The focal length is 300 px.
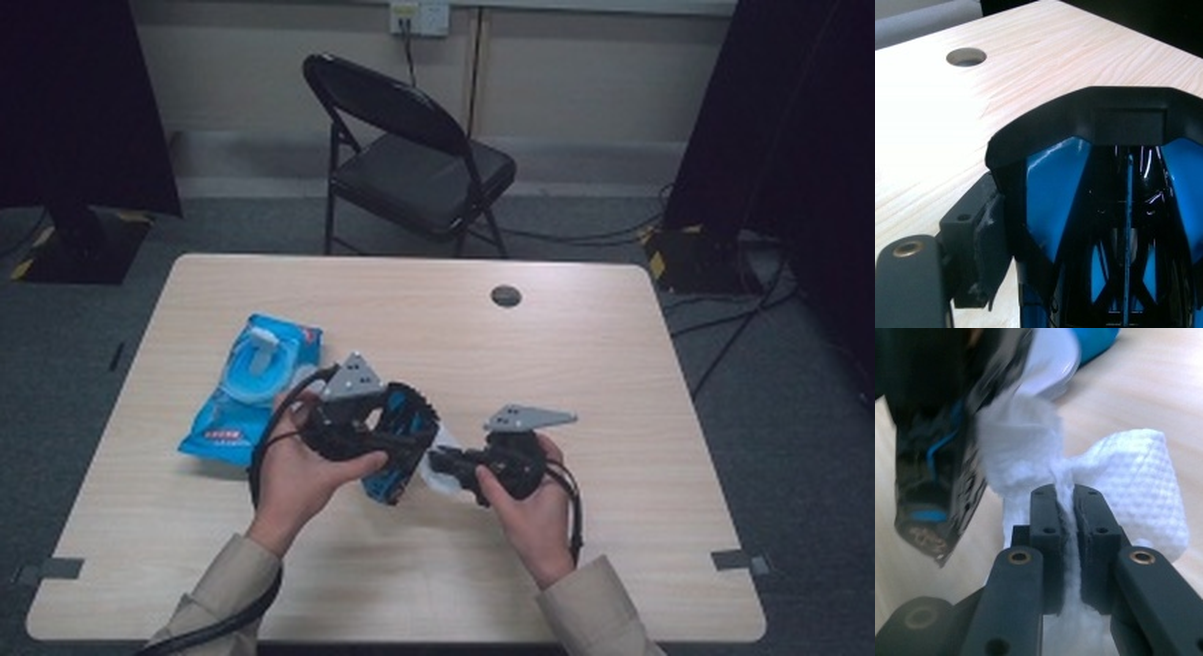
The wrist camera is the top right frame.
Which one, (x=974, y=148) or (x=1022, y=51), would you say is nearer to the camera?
(x=974, y=148)

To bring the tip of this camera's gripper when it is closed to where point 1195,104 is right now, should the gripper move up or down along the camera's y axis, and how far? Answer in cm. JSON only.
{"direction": "up", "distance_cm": 2.1}

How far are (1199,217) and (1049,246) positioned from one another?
40mm

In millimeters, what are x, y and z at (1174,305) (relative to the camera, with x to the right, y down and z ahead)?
(36, 38, 74)

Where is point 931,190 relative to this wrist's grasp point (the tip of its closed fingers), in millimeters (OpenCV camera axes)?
(-115, 14, 150)

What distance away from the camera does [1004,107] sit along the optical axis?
1.093 ft

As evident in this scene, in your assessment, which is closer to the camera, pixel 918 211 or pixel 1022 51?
pixel 918 211

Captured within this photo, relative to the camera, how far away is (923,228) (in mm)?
236

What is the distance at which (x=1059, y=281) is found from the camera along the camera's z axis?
0.081 metres

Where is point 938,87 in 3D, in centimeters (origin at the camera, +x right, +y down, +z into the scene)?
(-11.2, -8.8, 36.0)

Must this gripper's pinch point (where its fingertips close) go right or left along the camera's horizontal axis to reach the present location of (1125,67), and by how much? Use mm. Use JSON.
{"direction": "right", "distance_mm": 90}

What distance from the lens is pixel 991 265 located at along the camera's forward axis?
0.259 feet

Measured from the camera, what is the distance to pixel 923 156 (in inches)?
11.26

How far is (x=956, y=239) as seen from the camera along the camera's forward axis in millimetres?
72

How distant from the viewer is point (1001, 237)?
83mm

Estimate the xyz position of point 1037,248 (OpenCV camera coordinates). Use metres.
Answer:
(0.000, 0.023, 0.081)

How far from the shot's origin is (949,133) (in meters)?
0.307

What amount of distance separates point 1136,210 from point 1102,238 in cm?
1.2

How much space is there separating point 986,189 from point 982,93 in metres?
0.283

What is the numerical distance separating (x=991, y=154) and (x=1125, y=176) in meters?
0.034

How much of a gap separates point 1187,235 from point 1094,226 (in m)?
0.024

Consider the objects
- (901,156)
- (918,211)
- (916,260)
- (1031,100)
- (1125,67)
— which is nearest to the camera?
(916,260)

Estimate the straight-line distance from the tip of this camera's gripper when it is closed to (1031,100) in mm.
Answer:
248

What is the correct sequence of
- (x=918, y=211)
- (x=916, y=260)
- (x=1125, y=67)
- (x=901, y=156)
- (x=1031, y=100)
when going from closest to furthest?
(x=916, y=260), (x=918, y=211), (x=901, y=156), (x=1031, y=100), (x=1125, y=67)

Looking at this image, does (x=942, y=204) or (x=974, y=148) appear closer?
(x=942, y=204)

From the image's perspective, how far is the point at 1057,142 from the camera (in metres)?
0.072

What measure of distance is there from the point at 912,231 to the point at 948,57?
0.253m
